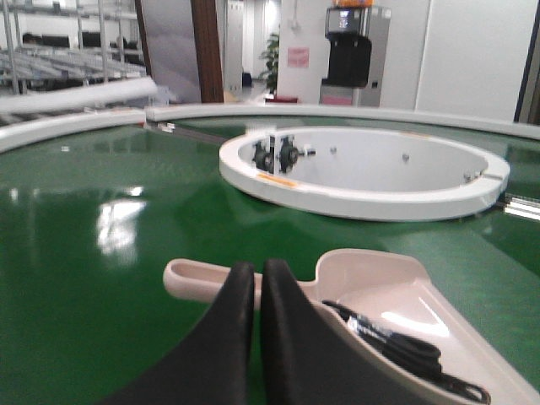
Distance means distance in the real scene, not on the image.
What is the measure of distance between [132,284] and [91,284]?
0.042 metres

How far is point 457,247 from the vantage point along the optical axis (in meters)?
0.568

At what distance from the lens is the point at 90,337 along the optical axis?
369 millimetres

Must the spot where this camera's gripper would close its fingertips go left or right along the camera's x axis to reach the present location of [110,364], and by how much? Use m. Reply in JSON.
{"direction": "left", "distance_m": 0.119}

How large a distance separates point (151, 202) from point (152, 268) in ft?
0.708

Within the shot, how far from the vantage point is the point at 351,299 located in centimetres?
43.2

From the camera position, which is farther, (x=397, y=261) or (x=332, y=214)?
(x=332, y=214)

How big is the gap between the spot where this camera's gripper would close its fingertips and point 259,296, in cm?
0.9

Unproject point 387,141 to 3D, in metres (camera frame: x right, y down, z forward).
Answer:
(0.363, -0.119, 1.171)

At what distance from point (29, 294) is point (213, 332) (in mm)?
417

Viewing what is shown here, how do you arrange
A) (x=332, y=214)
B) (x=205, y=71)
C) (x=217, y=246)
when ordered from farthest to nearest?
(x=205, y=71), (x=332, y=214), (x=217, y=246)

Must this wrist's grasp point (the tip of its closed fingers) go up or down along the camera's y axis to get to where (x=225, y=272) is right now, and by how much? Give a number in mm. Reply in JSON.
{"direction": "down", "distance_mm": 38}

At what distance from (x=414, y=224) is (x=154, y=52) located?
191.4 centimetres

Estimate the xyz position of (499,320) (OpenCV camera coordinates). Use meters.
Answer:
(0.240, 0.136, 0.417)

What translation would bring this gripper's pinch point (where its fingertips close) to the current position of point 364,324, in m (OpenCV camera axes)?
(0.091, 0.090, 0.236)

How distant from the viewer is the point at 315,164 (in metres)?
1.188

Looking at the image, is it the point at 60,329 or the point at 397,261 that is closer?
the point at 60,329

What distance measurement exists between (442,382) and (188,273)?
213 mm

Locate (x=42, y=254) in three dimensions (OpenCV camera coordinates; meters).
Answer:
(-0.261, 0.086, 0.512)

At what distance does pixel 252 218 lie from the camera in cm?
63.8

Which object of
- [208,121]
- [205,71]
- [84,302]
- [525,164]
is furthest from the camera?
[205,71]

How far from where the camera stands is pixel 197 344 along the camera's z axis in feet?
0.263

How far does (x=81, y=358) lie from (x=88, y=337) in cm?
2.6

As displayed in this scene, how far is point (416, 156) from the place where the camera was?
3.692 ft

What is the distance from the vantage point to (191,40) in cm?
197.8

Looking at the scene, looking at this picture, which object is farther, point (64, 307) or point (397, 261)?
point (397, 261)

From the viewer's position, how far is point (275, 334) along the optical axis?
21.2cm
